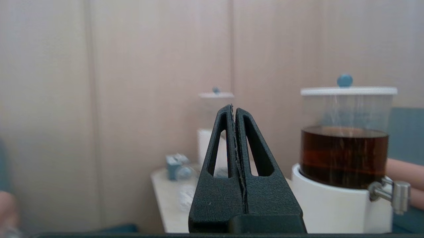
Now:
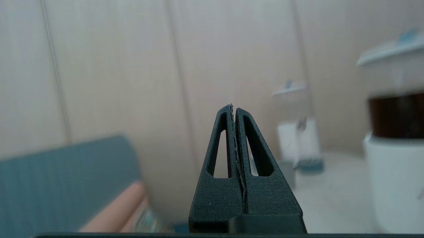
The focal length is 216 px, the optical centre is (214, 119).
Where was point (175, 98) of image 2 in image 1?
[79, 84]
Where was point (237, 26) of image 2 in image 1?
[167, 16]
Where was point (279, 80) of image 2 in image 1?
[205, 83]
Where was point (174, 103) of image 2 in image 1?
[77, 91]
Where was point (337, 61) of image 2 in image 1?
[258, 75]
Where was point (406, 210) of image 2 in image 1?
out of view
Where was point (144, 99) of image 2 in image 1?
[30, 80]
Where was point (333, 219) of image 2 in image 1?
out of view
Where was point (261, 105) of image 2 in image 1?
[183, 107]
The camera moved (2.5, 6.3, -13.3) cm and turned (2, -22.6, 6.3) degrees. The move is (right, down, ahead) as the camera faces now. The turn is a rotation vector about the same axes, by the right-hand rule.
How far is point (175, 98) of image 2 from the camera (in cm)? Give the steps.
In image 1: (79, 84)
Lens distortion: small
Corrected for the turn = (79, 84) rotated by (-2, 22.6, -6.3) degrees = (176, 105)
Parallax in y = 105 - 98 = 7 px, too small to triangulate
Estimated depth: about 155.4 cm
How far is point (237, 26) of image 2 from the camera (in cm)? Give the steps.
In image 1: (167, 16)
Lens distortion: small
Corrected for the turn = (167, 16) rotated by (-2, 22.6, -6.3) degrees = (243, 28)
Parallax in x = 243 - 237 = 6 px, too small to triangulate
Estimated depth: about 155.2 cm
